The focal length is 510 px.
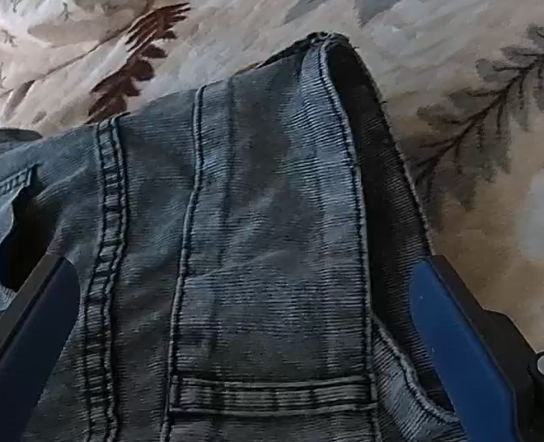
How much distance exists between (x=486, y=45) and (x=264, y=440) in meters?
0.238

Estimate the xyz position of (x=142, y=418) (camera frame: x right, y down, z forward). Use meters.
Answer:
(-0.041, 0.067, 0.157)

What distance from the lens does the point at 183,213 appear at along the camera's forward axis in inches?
7.92

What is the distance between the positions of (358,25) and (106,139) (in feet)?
0.624

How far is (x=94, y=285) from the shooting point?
0.182m

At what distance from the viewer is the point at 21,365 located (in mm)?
82

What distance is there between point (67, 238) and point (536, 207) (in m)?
0.199

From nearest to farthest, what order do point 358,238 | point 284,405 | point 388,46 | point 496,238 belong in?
point 284,405, point 358,238, point 496,238, point 388,46

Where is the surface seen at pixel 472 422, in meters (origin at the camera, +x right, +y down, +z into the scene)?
(0.036, 0.038, 0.082)

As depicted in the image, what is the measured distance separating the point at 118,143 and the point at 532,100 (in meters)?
0.202

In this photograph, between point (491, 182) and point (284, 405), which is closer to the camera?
point (284, 405)

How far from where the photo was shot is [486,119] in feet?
0.771

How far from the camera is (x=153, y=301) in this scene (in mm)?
180

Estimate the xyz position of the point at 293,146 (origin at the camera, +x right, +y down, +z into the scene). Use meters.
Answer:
(0.008, -0.029, 0.201)

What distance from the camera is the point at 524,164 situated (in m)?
0.213

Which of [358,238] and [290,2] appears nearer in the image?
[358,238]

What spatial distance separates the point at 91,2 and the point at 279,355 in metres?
0.354

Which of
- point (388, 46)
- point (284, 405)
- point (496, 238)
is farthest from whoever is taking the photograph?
point (388, 46)

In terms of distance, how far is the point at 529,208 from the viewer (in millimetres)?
200

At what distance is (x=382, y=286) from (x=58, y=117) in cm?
30.3

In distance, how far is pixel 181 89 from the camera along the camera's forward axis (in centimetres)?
33.9

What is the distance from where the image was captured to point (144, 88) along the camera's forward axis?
1.162ft

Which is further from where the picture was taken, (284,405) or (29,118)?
(29,118)
